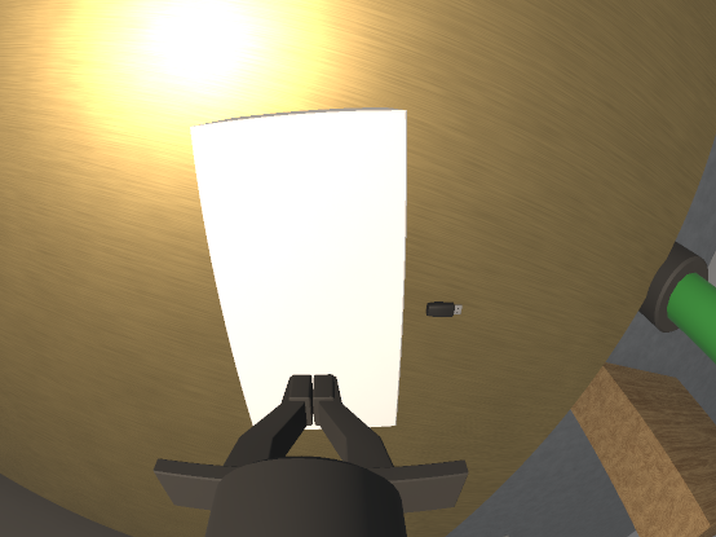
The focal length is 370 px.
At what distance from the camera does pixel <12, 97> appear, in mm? 187mm from the camera.
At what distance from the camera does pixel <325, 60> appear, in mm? 208mm from the camera.
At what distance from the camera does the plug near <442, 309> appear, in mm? 281mm from the camera.
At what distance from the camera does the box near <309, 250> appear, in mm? 180mm from the camera.
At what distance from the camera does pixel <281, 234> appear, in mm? 175mm from the camera.
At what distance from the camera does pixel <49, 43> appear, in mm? 175mm from the camera.
